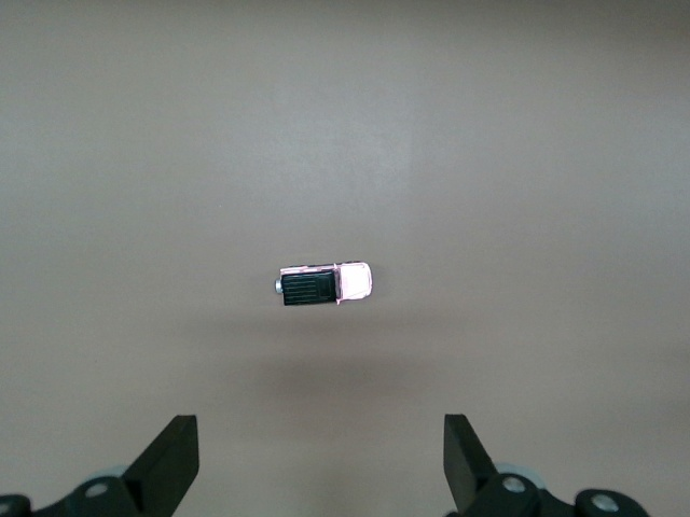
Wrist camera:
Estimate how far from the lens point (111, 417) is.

approx. 61.3cm

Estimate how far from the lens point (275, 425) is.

approx. 62.1cm

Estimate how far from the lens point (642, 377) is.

approx. 62.8cm

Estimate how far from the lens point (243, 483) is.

approx. 62.8cm

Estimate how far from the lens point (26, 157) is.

approx. 57.1cm

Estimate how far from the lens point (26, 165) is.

approx. 57.2cm

